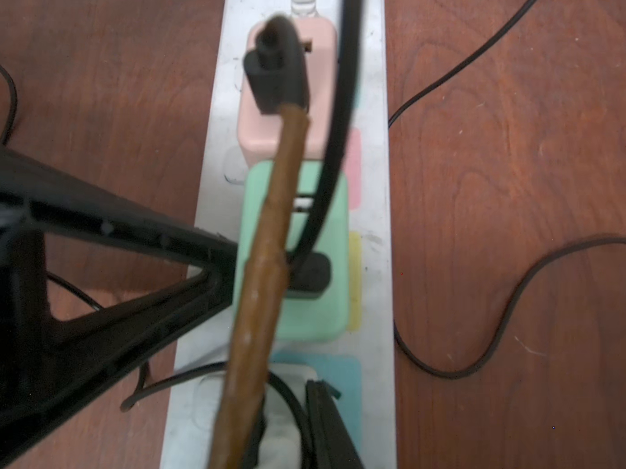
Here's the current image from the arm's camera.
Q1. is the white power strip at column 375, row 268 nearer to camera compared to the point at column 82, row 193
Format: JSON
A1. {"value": false}

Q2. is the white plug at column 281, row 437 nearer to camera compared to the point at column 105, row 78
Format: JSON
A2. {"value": true}

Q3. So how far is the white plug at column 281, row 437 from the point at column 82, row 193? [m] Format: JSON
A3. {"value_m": 0.071}

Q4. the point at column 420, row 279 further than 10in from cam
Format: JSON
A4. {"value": false}

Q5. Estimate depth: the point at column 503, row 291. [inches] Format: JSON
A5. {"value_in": 5.4}

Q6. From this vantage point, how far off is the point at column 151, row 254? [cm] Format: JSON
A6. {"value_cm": 8.3}

